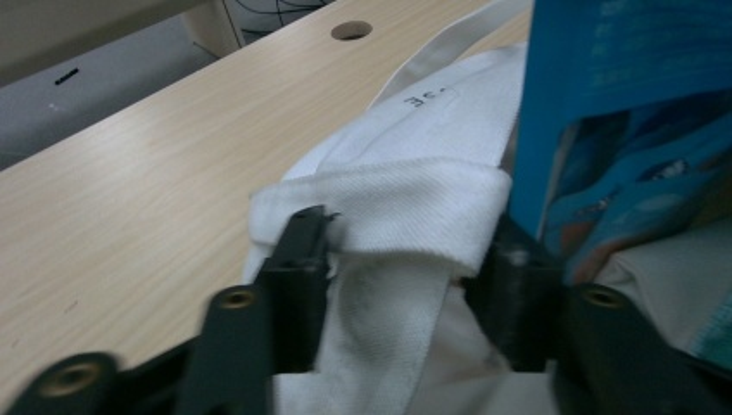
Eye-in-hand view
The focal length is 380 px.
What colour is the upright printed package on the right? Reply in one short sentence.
The package is mostly blue.
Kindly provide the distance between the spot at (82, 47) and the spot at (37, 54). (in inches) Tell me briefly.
I'd say 4.7 inches.
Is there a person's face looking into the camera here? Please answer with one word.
No
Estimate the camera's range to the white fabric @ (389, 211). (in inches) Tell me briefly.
It's 3.7 inches away.
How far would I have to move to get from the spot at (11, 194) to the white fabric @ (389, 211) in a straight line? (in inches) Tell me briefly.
It comes to 15.4 inches.
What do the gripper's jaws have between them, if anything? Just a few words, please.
A folded white fabric strap
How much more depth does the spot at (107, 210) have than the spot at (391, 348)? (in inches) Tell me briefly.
7.9 inches farther.
